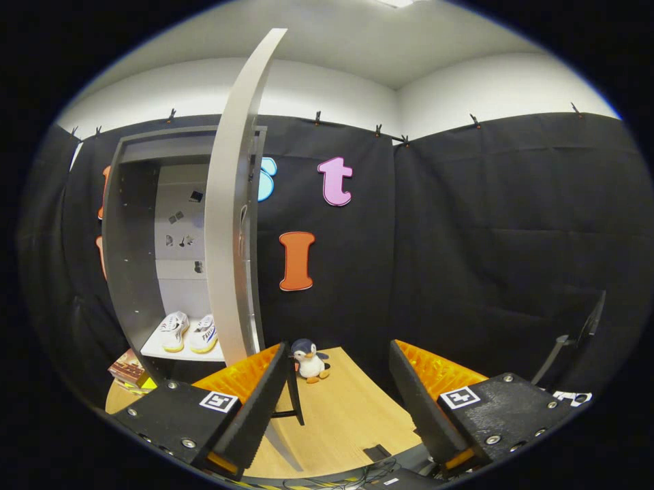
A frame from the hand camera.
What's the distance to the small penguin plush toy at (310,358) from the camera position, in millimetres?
Around 729 millimetres.

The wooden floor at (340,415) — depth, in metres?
I'd say 0.50 metres.

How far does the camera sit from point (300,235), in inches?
About 37 inches.

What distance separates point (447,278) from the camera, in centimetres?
Close to 83 centimetres.

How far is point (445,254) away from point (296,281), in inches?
I'd say 26 inches.

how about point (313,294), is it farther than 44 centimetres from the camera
yes

